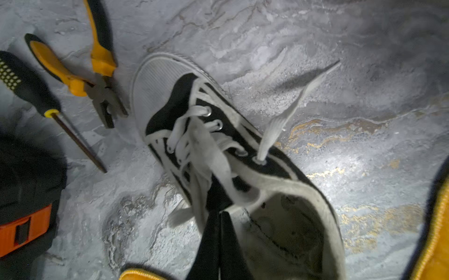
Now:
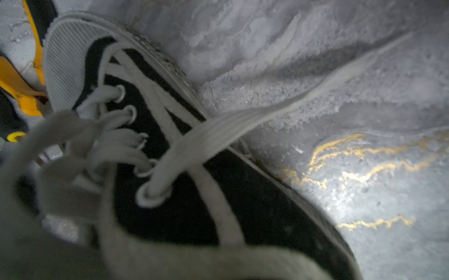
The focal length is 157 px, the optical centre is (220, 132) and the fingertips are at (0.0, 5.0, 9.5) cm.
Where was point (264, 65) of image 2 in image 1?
[264, 75]
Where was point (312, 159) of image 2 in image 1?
[290, 135]
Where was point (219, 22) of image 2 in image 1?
[238, 45]
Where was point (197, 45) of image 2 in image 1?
[221, 57]
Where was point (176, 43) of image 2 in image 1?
[206, 54]
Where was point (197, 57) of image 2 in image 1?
[221, 65]
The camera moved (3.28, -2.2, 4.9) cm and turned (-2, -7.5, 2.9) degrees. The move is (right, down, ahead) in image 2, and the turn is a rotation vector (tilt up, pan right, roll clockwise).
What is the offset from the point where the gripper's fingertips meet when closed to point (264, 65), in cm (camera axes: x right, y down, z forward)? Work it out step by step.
In image 1: (264, 75)
Lens distortion: small
With the camera's turn undone = (264, 75) rotated by (2, 7.5, -2.9) degrees = (285, 63)
Parallax in x = 285 - 264 = 21 px
Pixels from centre = 285 - 220 = 65 px
Depth = (focal length * move right - pixels from centre * move ahead) / parallax = (157 * 3.28 - 65 * 4.9) / 21 = (514.96 - 318.5) / 21 = 196.46 / 21 = 9.4 cm
Right of the camera ~ 2.6 cm
Down from the camera ~ -3.7 cm
From the fingertips = (right, down, depth) - fingertips = (2.6, -3.7, 9.4) - (0.0, 5.0, 9.5) = (2.6, -8.7, -0.1) cm
Is that point where the fingertips would close? no
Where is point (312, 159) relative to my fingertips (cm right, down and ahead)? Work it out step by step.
In image 1: (290, 135)
Lens distortion: small
With the camera's turn undone = (290, 135) rotated by (2, 7.5, -2.9) degrees = (316, 125)
Parallax in y = 125 - 159 = -34 px
Pixels from centre = 125 - 132 = -7 px
Depth = (focal length * move down - pixels from centre * move ahead) / parallax = (157 * (-2.2) - (-7) * 4.9) / (-34) = (-345.4 - (-34.3)) / (-34) = -311.1 / (-34) = 9.2 cm
Right of the camera = (x - centre x) * depth / focal length = (312 - 220) * 9.2 / 157 = 5.4 cm
Down from the camera = (y - centre y) * depth / focal length = (159 - 132) * 9.2 / 157 = 1.6 cm
From the fingertips = (right, down, depth) - fingertips = (5.4, 1.6, 9.2) - (0.0, 5.0, 9.5) = (5.4, -3.4, -0.3) cm
Is that point where the fingertips would close? no
